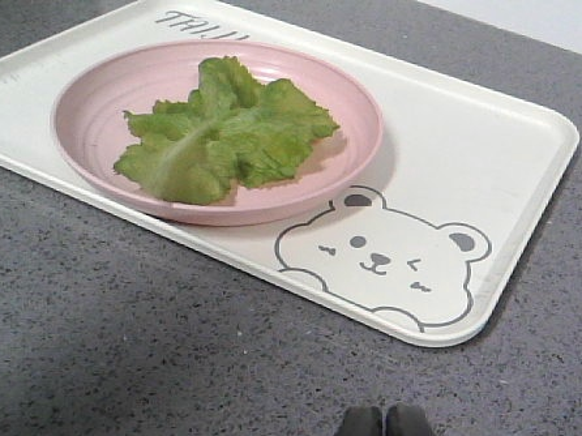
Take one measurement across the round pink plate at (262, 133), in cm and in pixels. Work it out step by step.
Real span ≈ 19.6 cm
Edge pixels: (55, 133), (381, 133)
Span in pixels = 381 - 55 = 326 px
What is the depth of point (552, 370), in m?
0.337
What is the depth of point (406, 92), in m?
0.523
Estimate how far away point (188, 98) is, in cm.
44.3
